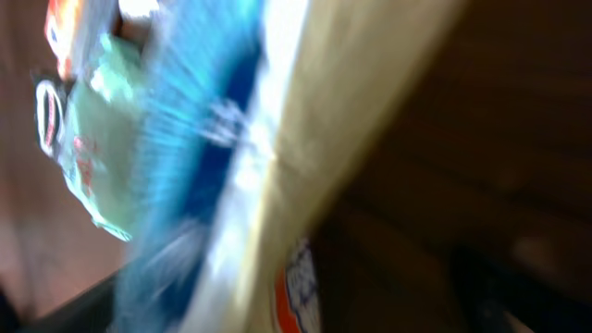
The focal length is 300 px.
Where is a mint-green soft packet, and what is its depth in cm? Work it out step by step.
Position in the image: (104, 115)
Opposite edges: (94, 222), (107, 35)
Size in pixels = √((107 − 94)² + (222 − 35)²) = 187 px
True size ≈ 10.6 cm
Distance = focal length × true size ÷ size in pixels = 300 × 10.6 ÷ 187 = 17.0 cm
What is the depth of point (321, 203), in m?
0.119
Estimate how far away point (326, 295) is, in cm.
12.6
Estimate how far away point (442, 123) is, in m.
0.094
